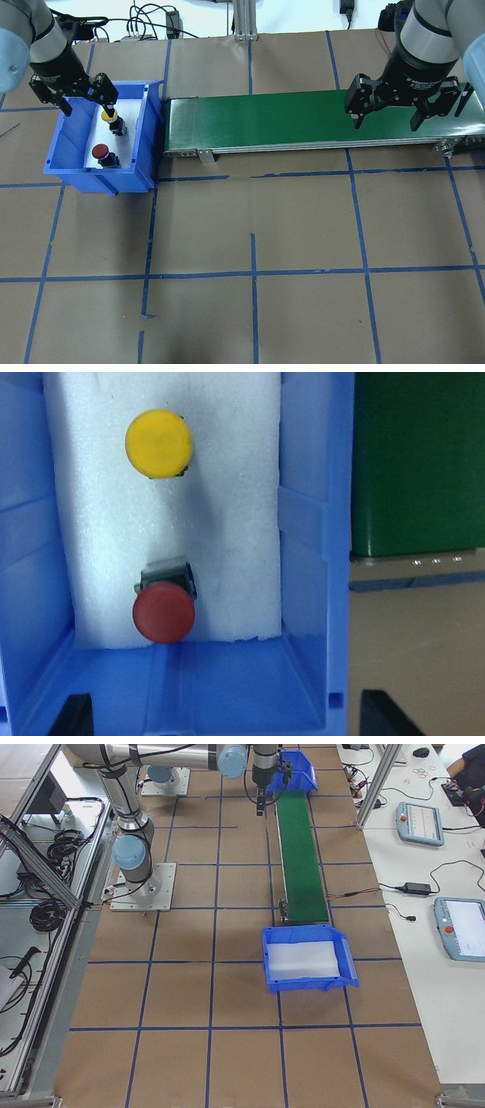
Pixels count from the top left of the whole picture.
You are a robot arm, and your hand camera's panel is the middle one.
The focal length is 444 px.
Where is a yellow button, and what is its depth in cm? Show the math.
Pixel: (158, 444)
Edges: (158, 409), (158, 478)
Span in the image = 478 - 409 = 69 px
Physical span ≈ 3.7 cm
Distance from the camera = focal length × physical span / span in the image = 444 × 3.7 / 69 = 23.8 cm
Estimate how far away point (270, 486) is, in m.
0.326
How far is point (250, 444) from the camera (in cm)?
31.8
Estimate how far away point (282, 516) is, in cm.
31.8
